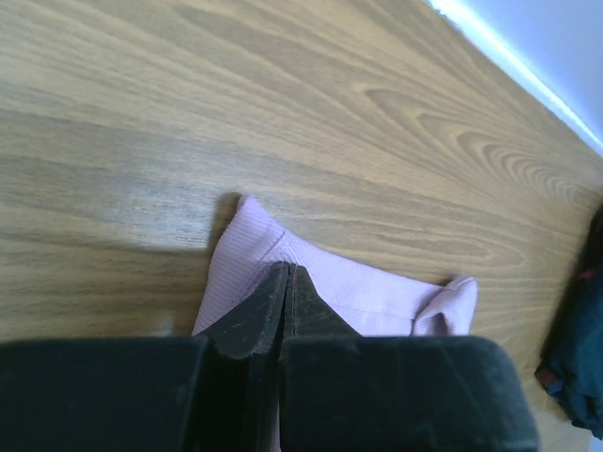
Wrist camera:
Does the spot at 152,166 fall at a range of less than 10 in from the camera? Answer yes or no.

Yes.

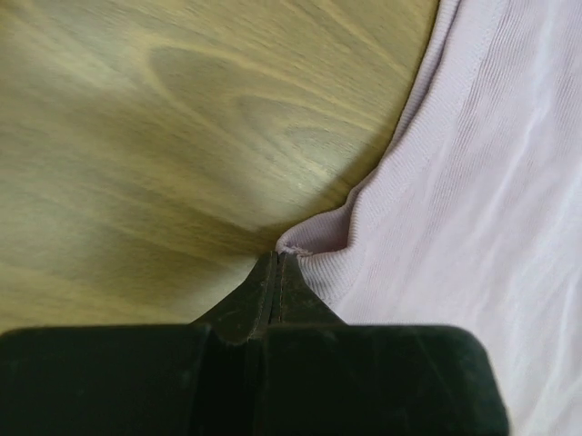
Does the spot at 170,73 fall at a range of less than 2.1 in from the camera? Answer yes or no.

No.

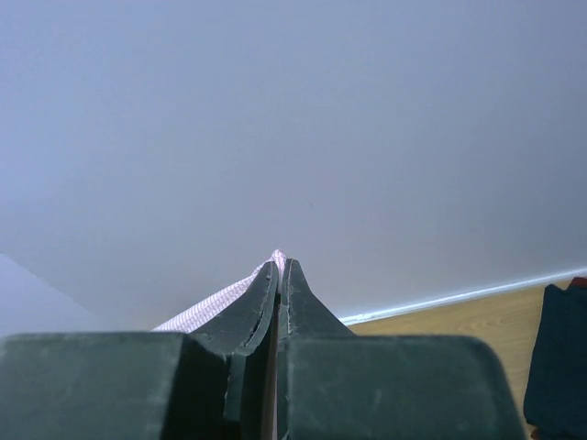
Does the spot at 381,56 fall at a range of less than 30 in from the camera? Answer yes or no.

Yes.

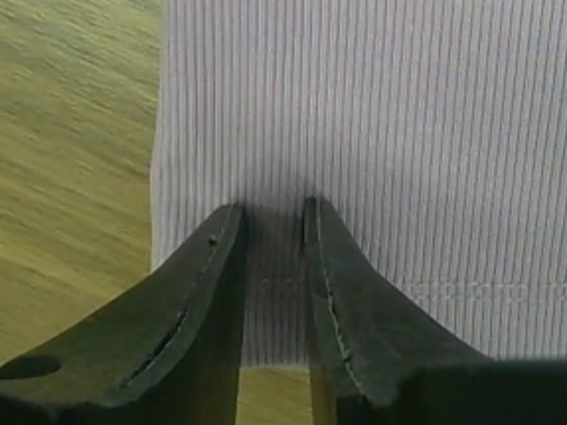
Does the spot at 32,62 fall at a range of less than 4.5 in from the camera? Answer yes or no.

No.

